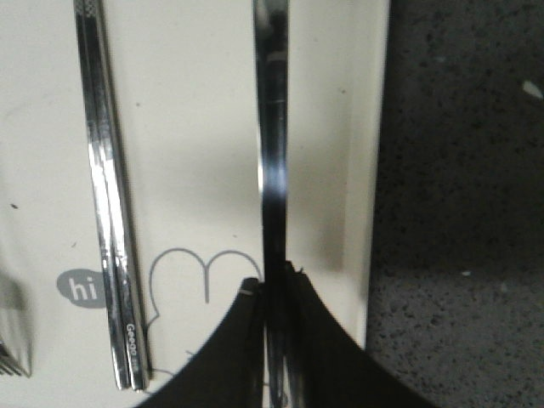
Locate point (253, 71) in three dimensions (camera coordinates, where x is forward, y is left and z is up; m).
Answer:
(0.146, 0.005, 0.043)

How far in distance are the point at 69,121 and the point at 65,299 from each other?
7.7cm

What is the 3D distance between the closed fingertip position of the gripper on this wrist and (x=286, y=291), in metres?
0.015

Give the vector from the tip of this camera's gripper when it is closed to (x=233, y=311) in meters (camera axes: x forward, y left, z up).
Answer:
(-0.024, 0.011, 0.006)

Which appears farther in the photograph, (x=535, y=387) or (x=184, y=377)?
(x=535, y=387)

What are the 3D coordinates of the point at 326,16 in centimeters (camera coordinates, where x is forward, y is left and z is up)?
(13.8, -1.9, 5.8)

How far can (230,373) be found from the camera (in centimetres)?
7.0

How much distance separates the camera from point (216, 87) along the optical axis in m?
0.149

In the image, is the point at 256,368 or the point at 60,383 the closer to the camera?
the point at 256,368

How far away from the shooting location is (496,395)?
162 millimetres

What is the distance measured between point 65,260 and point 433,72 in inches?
6.29

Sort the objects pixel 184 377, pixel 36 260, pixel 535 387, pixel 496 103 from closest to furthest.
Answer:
pixel 184 377
pixel 496 103
pixel 535 387
pixel 36 260

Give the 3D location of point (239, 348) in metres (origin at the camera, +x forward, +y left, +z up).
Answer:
(0.078, 0.006, -0.029)

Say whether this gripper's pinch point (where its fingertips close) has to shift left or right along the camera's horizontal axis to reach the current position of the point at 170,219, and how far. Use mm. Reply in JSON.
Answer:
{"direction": "left", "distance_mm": 42}

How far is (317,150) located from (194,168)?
4.7 centimetres

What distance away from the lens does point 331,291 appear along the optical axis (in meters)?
0.162

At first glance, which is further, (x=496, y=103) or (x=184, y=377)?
(x=496, y=103)

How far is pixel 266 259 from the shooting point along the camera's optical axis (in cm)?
10.5

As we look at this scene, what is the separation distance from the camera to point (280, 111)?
0.082 m

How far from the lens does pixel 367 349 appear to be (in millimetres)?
166

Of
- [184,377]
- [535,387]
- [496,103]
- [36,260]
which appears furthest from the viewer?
[36,260]

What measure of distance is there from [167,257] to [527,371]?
145mm

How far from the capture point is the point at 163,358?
0.182 m

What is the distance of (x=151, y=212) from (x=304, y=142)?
0.067 meters

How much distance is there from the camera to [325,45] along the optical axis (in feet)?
0.460

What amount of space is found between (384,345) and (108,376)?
12.2 cm

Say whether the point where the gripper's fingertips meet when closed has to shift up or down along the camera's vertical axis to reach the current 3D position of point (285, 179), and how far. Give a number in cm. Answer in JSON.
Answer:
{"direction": "up", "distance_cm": 3.5}
